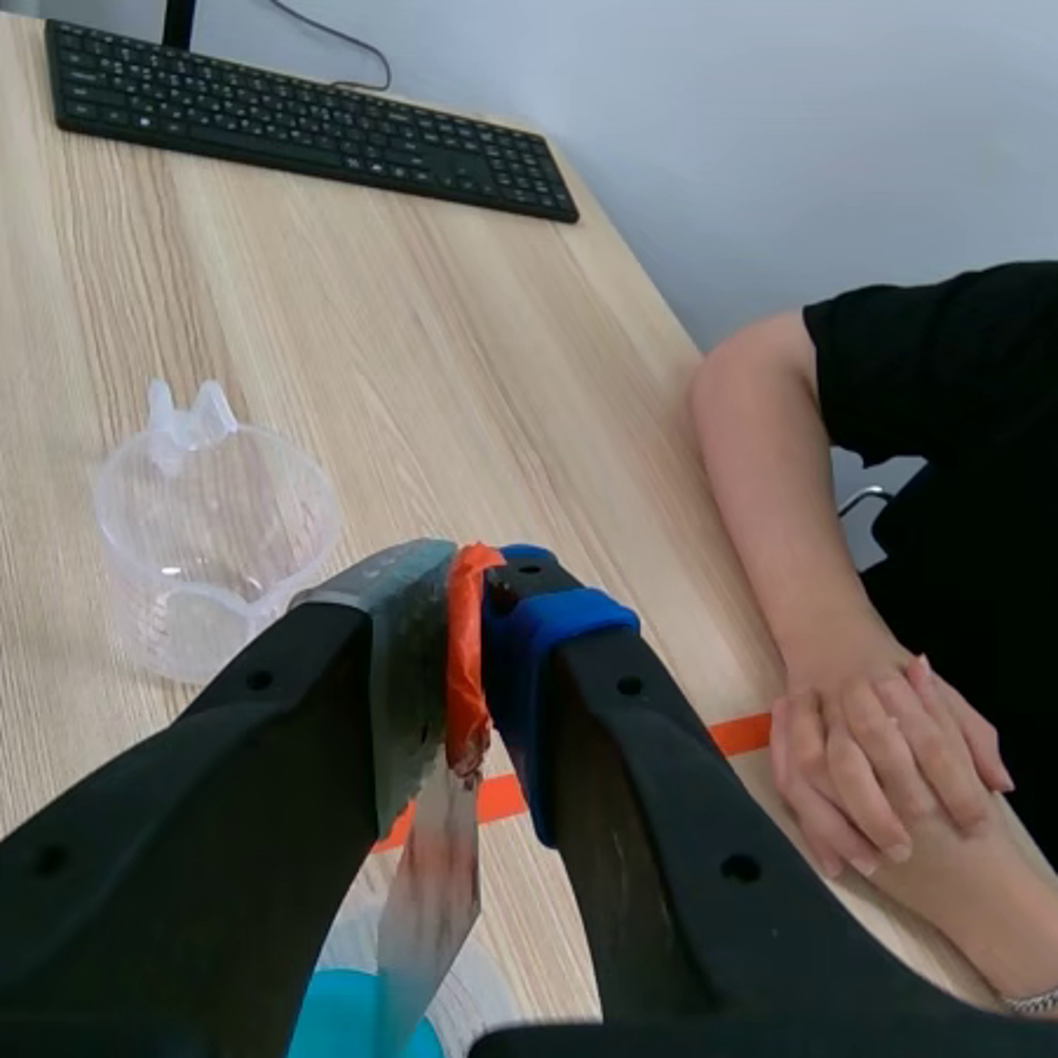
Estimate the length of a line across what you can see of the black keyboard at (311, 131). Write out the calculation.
Physical size ≈ 40.9 cm
Edge pixels: (51, 73), (566, 189)
Apparent size = √((566 - 51)² + (189 - 73)²) = 528 px
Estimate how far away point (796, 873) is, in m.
0.067
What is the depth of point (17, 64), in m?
0.631
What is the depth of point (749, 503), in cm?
60.7
